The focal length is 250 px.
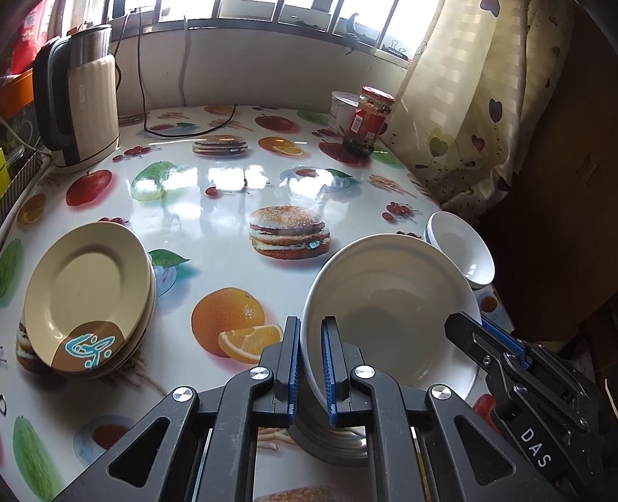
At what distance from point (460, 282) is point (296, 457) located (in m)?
0.175

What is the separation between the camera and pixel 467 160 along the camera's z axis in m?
0.560

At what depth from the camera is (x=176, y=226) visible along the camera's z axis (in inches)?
9.81

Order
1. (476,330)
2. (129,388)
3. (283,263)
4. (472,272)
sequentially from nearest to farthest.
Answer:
(476,330)
(129,388)
(283,263)
(472,272)

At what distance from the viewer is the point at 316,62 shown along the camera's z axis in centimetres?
49.4

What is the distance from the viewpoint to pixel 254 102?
0.541 m

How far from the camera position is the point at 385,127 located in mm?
586

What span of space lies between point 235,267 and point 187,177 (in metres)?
0.165

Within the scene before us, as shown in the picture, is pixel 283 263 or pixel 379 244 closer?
pixel 379 244

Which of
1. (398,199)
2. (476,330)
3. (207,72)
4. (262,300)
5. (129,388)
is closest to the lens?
(476,330)

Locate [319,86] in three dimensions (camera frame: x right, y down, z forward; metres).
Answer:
(0.027, -0.431, 0.550)

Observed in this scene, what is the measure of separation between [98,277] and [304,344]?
200 mm

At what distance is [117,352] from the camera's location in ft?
0.419

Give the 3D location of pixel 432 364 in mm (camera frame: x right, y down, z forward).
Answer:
(80, 72, 134)

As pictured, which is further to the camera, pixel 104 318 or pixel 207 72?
pixel 207 72

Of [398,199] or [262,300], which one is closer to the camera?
[262,300]

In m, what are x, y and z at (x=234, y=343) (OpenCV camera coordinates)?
(-0.062, 0.077, 0.191)

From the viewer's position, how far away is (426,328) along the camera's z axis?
0.146 metres

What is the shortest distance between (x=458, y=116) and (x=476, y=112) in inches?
5.63

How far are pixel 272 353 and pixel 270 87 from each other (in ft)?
2.061

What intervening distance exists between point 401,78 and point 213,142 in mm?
574

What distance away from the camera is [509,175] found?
0.479m

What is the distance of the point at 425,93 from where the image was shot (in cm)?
48.1
